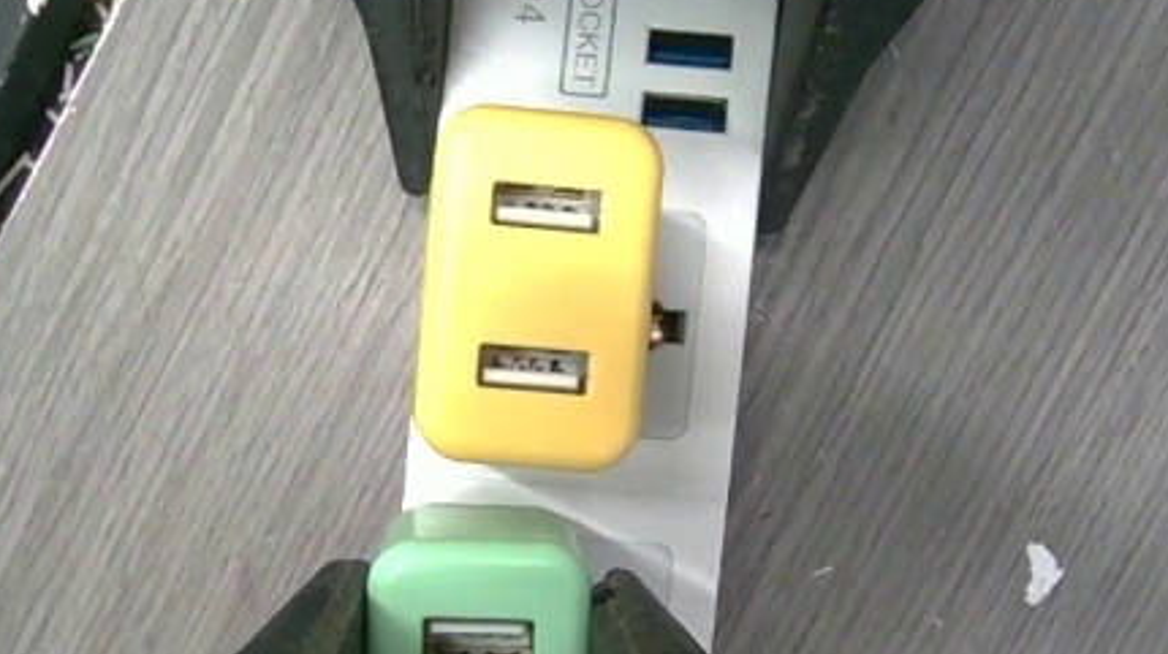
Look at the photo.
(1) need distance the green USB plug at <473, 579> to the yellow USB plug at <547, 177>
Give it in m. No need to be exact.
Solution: Approximately 0.04 meters
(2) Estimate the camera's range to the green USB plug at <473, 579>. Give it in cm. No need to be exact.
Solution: Approximately 13 centimeters
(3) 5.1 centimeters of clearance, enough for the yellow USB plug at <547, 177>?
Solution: Yes
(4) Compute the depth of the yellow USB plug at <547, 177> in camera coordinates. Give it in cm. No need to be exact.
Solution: Approximately 13 centimeters
